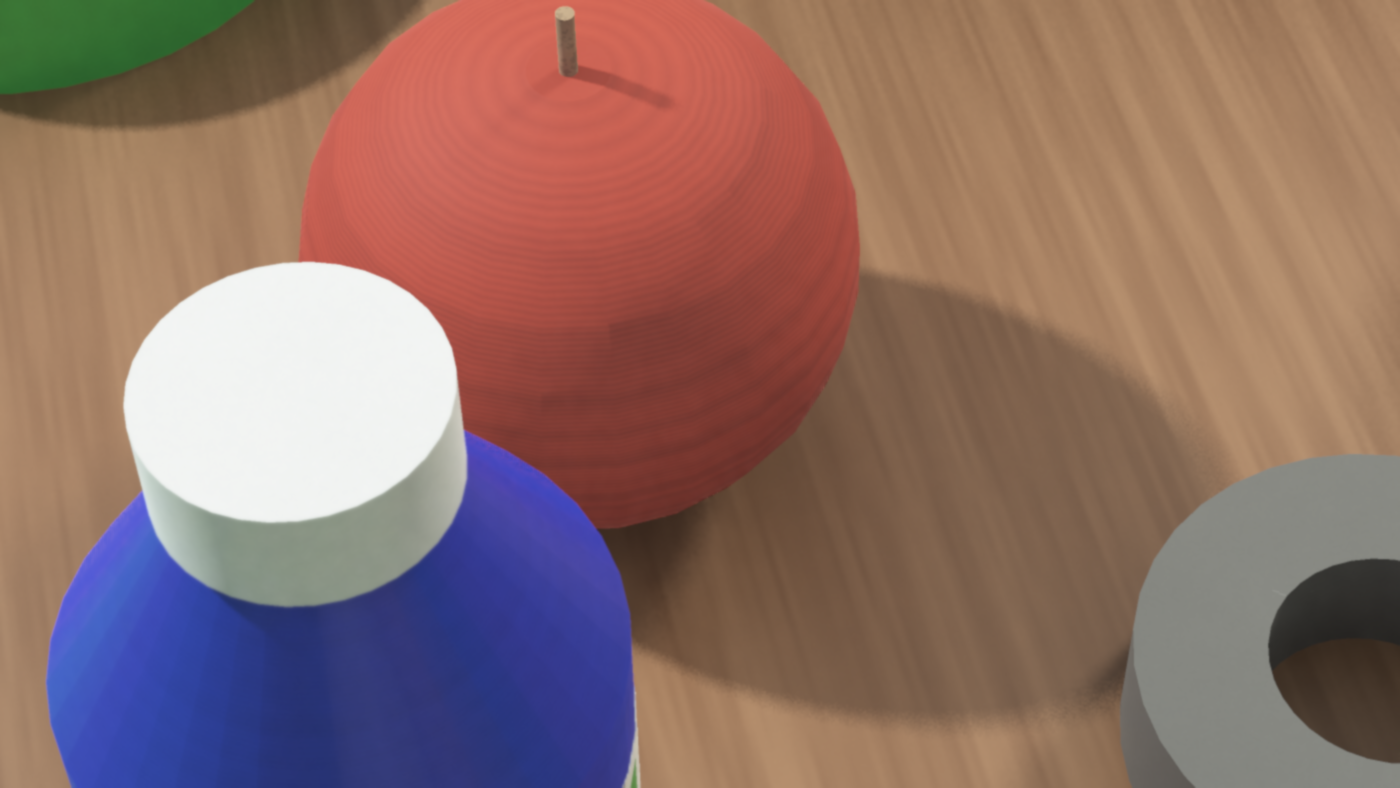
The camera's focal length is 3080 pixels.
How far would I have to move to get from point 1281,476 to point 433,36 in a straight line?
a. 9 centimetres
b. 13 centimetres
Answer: b
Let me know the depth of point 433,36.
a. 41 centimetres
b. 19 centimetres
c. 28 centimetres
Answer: a
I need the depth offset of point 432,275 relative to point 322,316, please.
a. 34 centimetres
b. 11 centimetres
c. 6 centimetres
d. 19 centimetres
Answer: b
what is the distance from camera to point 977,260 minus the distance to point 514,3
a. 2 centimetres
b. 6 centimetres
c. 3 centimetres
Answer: b
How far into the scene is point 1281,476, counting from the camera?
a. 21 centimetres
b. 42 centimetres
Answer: b
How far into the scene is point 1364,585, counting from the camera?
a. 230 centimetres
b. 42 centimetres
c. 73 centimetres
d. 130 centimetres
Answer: b
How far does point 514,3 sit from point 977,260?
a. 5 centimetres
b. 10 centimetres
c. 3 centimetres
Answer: b
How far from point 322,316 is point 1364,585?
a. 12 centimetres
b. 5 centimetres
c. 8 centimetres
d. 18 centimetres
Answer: d
